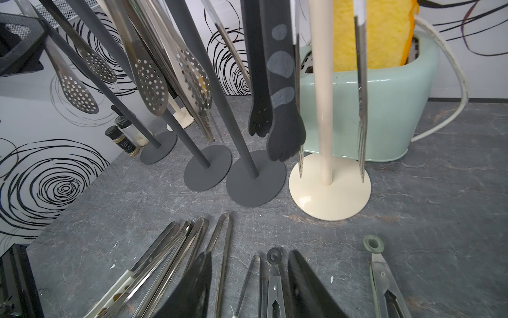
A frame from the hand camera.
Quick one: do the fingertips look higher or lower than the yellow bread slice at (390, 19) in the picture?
Lower.
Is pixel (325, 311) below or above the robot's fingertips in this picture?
Below.
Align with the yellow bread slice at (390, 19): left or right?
Right.
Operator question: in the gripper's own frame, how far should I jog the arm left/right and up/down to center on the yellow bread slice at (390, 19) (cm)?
Right: 16.9 cm / up: 13.2 cm.
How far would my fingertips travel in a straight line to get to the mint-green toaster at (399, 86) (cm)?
26.3 cm.
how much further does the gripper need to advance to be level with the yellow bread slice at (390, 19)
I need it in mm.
199 mm.
